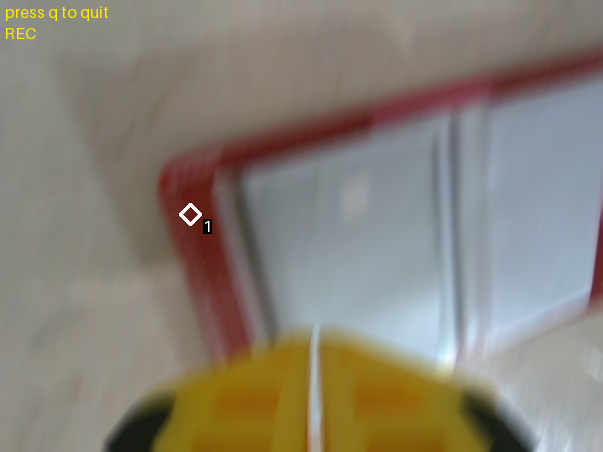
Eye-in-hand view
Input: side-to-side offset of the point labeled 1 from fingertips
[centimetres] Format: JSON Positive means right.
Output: {"right_cm": -3.1}
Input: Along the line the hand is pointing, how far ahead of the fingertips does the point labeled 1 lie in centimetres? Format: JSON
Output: {"value_cm": 2.5}
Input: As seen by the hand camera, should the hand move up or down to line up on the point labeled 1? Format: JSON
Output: {"value": "up"}
